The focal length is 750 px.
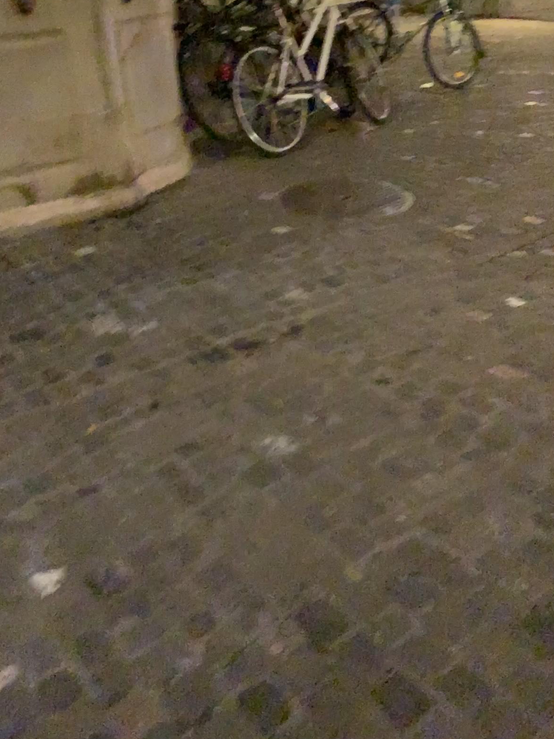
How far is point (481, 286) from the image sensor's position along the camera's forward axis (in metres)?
3.04

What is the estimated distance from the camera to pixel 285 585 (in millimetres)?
1672

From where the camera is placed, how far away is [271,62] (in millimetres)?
4800

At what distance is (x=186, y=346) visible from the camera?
264 cm

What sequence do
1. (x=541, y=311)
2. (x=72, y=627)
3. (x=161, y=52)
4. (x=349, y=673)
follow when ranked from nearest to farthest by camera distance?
(x=349, y=673)
(x=72, y=627)
(x=541, y=311)
(x=161, y=52)

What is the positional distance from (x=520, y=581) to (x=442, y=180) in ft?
10.1

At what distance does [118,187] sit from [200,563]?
2.59m

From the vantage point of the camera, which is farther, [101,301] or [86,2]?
[86,2]

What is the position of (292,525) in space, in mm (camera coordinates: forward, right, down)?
(1842, 38, 373)

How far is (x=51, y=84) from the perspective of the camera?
135 inches

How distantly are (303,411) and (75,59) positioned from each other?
2.23 meters

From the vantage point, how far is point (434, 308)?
2878 mm

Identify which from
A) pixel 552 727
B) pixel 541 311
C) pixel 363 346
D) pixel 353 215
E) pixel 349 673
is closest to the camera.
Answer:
pixel 552 727

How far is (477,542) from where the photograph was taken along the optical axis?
5.81 ft

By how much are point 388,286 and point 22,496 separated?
170cm

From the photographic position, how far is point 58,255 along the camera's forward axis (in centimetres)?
333

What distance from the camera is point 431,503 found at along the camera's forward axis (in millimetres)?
1899

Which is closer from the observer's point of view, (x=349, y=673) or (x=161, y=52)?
(x=349, y=673)

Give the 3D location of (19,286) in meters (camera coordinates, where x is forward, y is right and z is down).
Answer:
(3.05, -1.05, -0.34)

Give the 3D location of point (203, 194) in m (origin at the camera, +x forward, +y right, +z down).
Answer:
(4.01, -0.39, -0.94)

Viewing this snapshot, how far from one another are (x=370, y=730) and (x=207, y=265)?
2.22m

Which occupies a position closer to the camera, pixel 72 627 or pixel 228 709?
pixel 228 709

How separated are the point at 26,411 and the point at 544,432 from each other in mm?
1538
